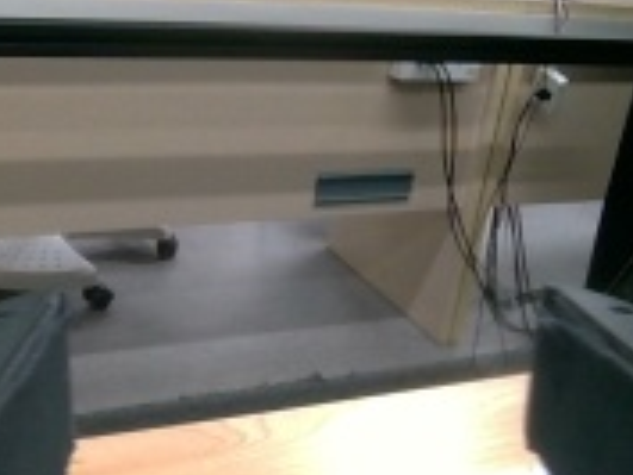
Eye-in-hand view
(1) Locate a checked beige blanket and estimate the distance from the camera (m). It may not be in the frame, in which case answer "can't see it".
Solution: can't see it
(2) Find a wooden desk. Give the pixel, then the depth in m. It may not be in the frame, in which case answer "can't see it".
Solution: [180, 137], 1.31 m
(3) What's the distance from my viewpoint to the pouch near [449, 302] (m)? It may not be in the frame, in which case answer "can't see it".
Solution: can't see it
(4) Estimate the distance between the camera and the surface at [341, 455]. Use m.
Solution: 0.38
